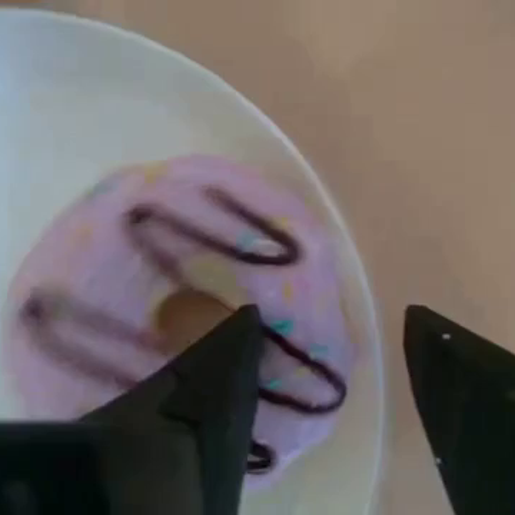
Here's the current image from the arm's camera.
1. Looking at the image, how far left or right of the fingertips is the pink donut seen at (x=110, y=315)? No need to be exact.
Should be 5 cm left.
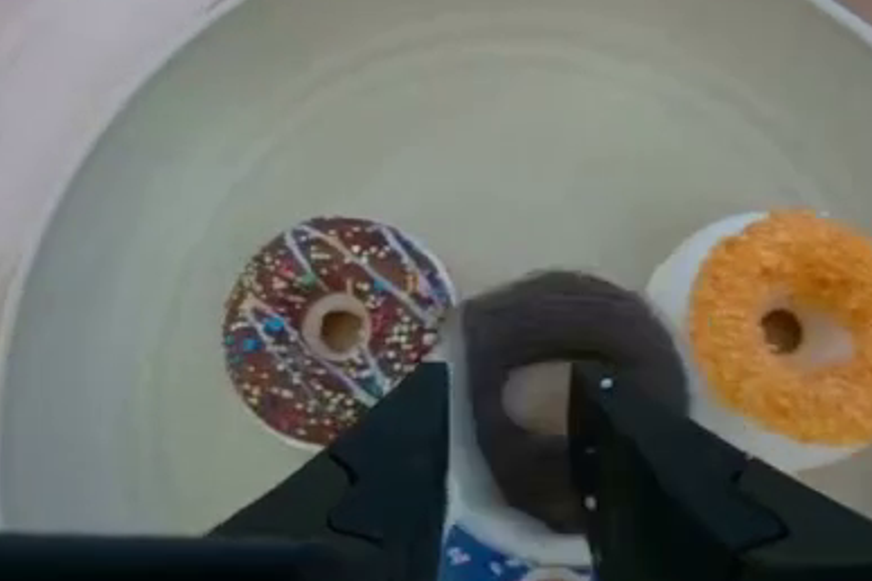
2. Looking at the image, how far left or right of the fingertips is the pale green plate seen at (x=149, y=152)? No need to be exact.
Should be 7 cm left.
